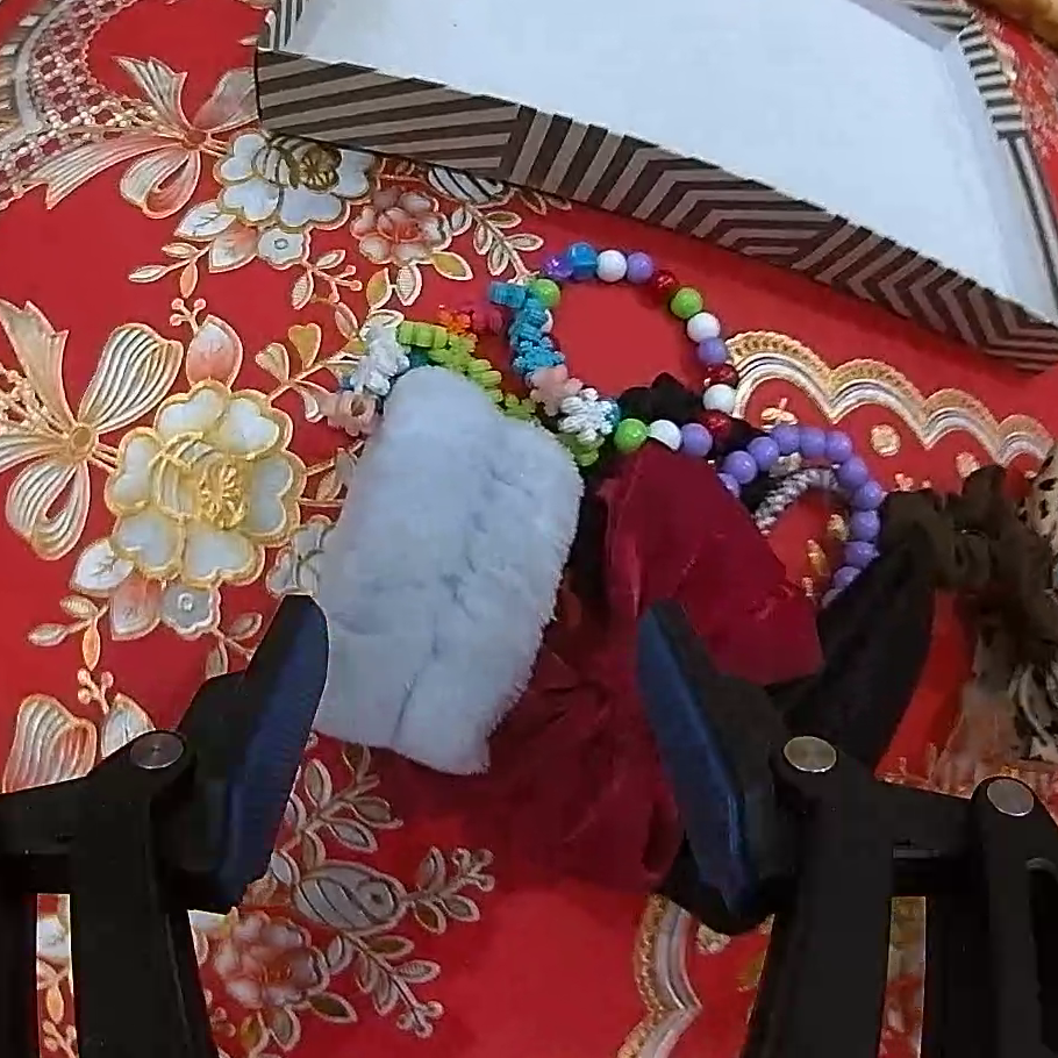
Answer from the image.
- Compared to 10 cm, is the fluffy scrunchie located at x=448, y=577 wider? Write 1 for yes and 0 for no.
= 0
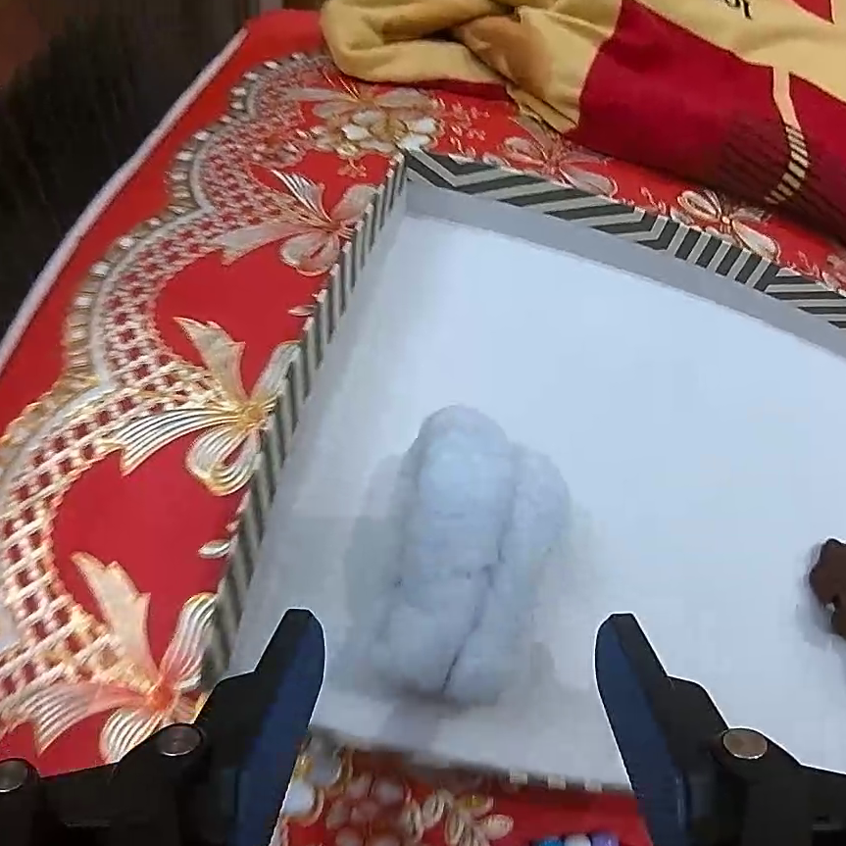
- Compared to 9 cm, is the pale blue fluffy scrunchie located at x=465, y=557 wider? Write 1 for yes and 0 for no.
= 0
